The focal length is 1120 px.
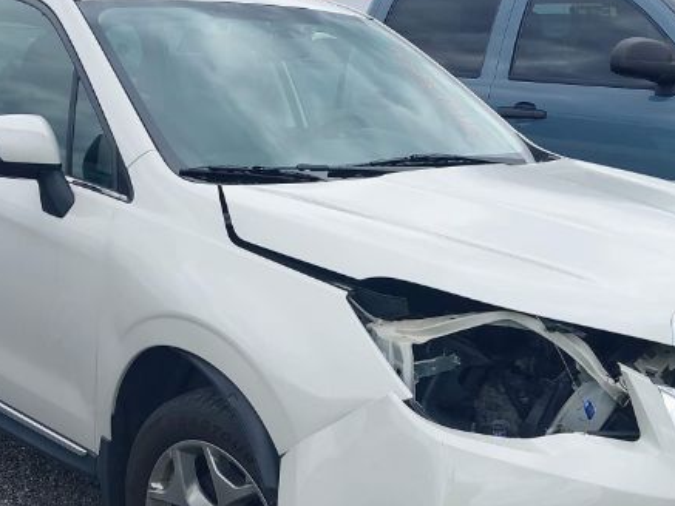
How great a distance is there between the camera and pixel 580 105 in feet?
20.4

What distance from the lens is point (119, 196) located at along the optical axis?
3060 millimetres

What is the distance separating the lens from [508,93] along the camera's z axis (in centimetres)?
651

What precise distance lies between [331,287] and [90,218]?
3.05 feet

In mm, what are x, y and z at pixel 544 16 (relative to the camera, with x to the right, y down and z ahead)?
(1190, -1358, 6567)

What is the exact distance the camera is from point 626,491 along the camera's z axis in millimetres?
2264

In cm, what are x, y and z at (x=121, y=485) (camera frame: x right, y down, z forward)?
(-61, 65, 309)

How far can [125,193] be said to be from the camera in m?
3.05

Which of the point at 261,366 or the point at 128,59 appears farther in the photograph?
the point at 128,59

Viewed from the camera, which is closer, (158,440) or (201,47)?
(158,440)

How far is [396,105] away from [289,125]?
1.82 feet

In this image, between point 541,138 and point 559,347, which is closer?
point 559,347

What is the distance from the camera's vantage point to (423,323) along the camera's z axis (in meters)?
2.49

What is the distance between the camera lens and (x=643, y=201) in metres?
3.22

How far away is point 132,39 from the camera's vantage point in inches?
133

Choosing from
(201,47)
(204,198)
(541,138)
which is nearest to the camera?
(204,198)

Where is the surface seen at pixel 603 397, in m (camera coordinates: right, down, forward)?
(0.58, 0.32, 2.44)

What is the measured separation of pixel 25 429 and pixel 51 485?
2.31 feet

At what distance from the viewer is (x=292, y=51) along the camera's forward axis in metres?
3.67

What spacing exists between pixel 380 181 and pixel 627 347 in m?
0.84

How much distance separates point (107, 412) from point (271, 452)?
0.73 metres

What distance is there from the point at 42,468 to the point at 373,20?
2.14 meters

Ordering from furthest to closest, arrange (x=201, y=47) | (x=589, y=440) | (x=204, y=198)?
(x=201, y=47) → (x=204, y=198) → (x=589, y=440)
